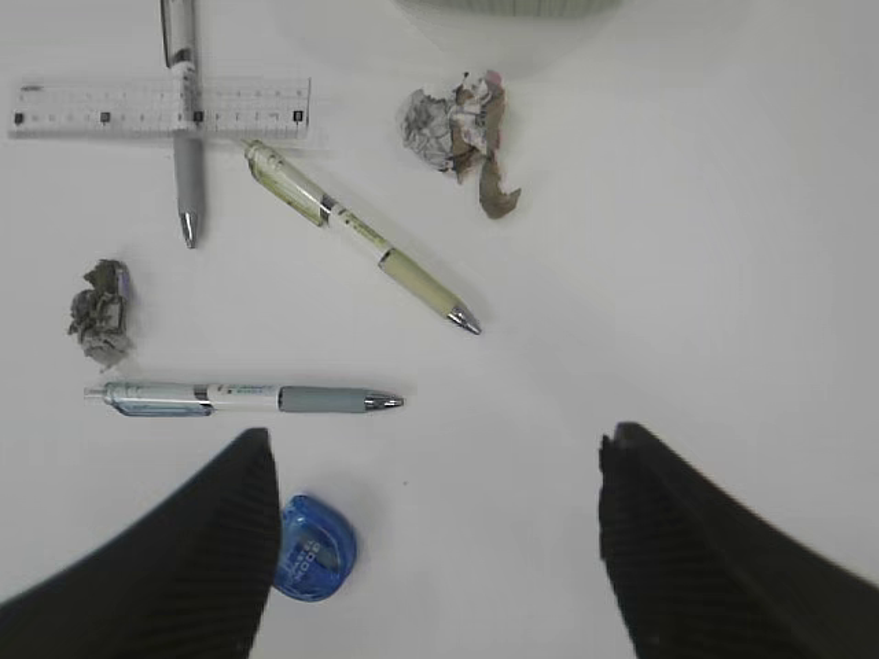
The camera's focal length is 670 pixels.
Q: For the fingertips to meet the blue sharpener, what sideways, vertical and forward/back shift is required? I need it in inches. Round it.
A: Move the gripper 2 inches left, 6 inches down and 5 inches forward.
